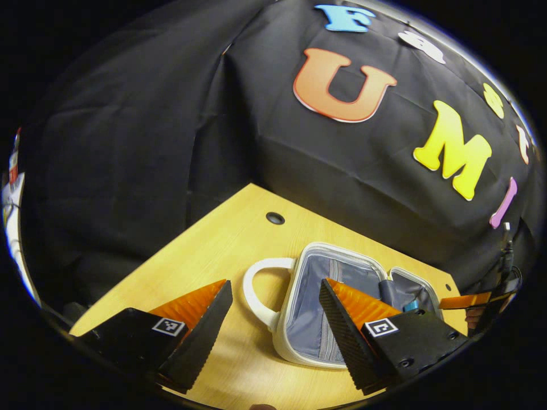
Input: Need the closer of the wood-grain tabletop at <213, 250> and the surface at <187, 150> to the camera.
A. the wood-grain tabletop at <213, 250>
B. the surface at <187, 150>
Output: A
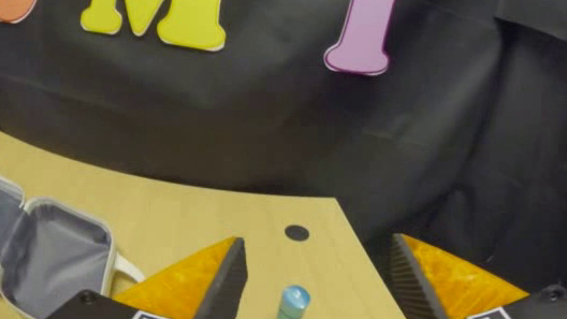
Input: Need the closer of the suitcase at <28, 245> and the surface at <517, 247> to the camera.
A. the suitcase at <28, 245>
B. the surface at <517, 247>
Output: A
